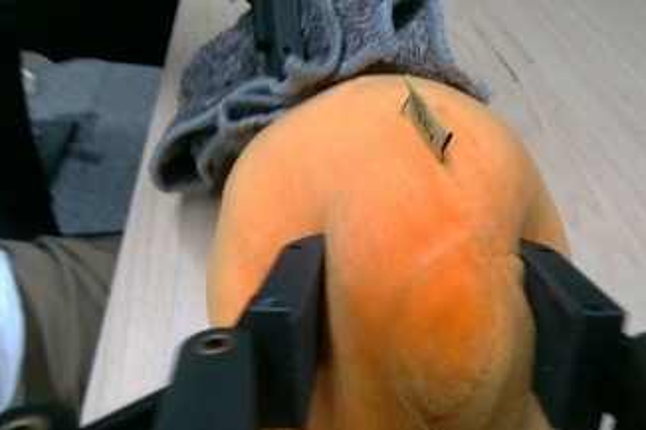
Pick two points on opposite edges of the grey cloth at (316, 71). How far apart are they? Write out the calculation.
Physical size ~ 12.5 cm
Edges: (177, 116), (442, 31)
Apparent size = sqrt((442 - 177)**2 + (116 - 31)**2) = 278 px
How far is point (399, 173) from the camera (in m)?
0.093
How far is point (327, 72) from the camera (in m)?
0.156
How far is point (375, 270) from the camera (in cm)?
8.1
